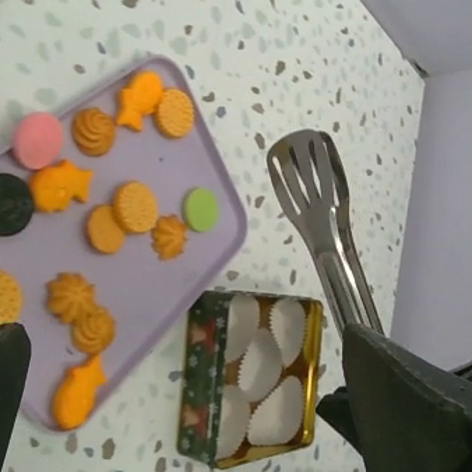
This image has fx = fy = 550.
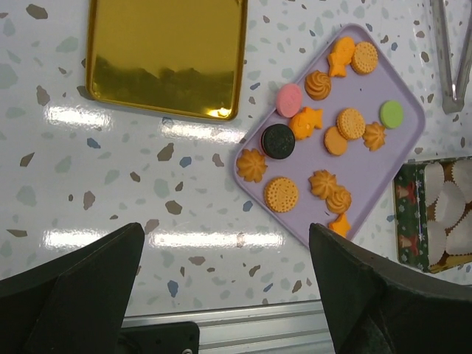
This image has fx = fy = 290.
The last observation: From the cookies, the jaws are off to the left as seen in the photo.
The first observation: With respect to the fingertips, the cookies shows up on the left side of the frame.
